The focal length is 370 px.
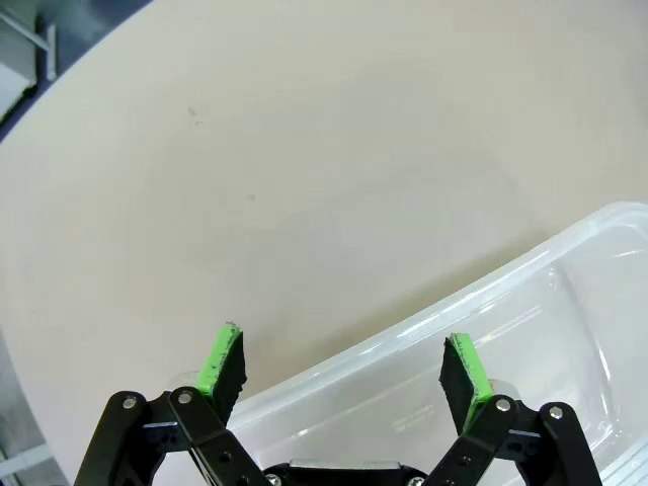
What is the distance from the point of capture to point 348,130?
25.1 cm

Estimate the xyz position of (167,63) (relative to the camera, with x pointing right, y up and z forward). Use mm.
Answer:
(-142, 168, 283)

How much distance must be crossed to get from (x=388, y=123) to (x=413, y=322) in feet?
0.455

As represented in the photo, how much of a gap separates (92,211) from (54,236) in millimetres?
58

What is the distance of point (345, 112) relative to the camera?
253 mm

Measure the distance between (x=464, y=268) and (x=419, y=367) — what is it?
0.071 metres

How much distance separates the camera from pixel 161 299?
0.261 m

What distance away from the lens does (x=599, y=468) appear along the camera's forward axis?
19.6cm

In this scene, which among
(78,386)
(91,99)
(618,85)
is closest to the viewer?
(618,85)

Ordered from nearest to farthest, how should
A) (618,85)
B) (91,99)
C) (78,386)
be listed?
(618,85)
(78,386)
(91,99)

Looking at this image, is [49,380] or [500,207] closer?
[500,207]

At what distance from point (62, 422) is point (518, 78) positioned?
511mm

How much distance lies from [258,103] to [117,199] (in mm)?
143

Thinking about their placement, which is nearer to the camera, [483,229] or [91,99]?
[483,229]

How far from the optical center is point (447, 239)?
234mm

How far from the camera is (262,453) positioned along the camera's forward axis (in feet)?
0.782

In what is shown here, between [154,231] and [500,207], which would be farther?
[154,231]

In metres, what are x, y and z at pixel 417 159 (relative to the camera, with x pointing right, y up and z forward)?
(0.064, 0.061, 0.242)

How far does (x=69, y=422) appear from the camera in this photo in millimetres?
266

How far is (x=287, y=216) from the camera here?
0.826ft

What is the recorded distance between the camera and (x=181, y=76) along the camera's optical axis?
27.9cm

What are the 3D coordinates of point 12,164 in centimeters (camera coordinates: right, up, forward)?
(-36.2, 9.8, 30.8)

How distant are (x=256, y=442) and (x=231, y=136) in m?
0.230
